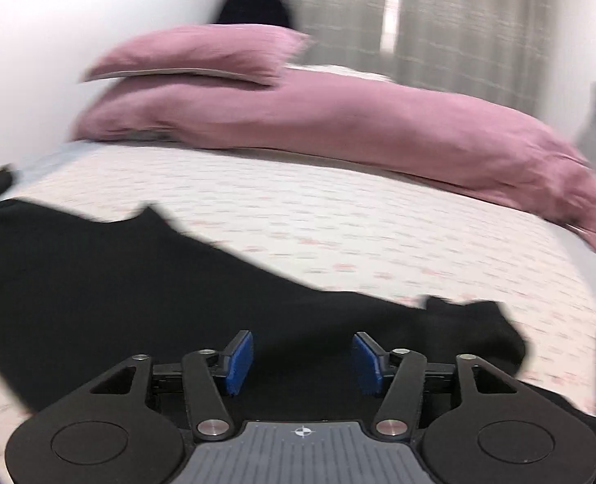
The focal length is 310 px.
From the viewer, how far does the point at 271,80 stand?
0.662 meters

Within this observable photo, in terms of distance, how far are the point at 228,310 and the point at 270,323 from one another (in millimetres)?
43

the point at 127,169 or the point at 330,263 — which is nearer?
the point at 330,263

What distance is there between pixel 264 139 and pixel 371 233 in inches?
14.81

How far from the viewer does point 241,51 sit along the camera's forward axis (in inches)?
25.10

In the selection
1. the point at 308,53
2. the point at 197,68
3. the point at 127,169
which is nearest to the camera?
the point at 127,169

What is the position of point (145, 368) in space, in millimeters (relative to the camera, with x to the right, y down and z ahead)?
(-46, 37, 77)

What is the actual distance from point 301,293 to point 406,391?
0.729 ft

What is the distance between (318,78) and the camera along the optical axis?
685 millimetres

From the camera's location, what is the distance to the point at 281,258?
1.151 feet

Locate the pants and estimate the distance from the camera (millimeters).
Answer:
(137, 287), 277 millimeters

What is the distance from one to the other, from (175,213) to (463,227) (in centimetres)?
47.7

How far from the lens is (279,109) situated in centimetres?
63.6

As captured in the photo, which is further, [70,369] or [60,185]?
[60,185]

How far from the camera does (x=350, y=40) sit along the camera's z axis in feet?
6.421

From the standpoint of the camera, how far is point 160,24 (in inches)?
57.85

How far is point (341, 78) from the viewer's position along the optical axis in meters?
0.683

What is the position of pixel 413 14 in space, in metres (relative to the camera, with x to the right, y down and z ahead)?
(0.831, -1.709, 1.676)
